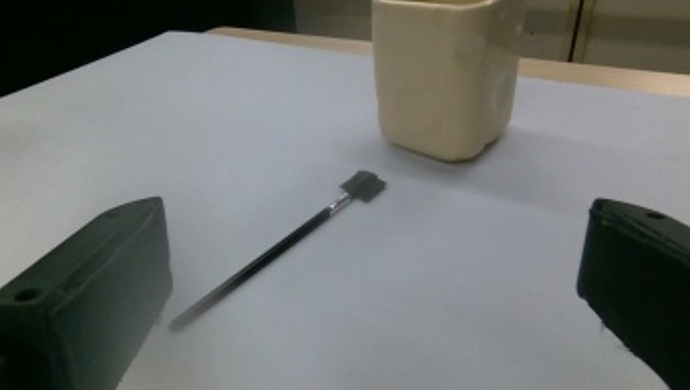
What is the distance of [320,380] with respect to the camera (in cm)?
19.3

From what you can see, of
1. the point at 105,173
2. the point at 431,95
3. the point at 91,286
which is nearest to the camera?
the point at 91,286

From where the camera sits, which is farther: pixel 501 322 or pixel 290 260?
pixel 290 260

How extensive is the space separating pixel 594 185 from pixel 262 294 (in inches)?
8.50

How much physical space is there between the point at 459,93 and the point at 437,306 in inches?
5.30

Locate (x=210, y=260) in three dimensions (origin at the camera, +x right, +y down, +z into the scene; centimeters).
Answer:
(-8.0, 3.9, 25.9)

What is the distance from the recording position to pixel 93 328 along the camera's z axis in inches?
2.43

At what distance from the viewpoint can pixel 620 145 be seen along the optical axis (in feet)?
1.033

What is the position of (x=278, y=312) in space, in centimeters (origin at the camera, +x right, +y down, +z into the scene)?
(-3.4, 6.0, 22.4)

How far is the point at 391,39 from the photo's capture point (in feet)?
0.925

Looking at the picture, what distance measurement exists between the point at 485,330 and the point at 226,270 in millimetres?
143

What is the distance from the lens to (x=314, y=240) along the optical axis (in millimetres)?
265

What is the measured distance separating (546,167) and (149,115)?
0.366 meters

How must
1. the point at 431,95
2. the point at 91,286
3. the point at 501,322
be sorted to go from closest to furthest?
the point at 91,286 → the point at 501,322 → the point at 431,95

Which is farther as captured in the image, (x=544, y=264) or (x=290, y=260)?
(x=290, y=260)

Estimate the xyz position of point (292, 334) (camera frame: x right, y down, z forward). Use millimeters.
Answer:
(-26, 68, 213)

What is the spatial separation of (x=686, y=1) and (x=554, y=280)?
4.618ft

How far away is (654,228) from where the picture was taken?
72mm

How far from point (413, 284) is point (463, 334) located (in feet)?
0.123

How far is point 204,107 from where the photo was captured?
437 mm

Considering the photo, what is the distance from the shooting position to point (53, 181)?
1.150 ft

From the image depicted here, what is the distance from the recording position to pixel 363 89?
43.5 cm

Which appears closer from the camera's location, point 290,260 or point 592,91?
point 290,260
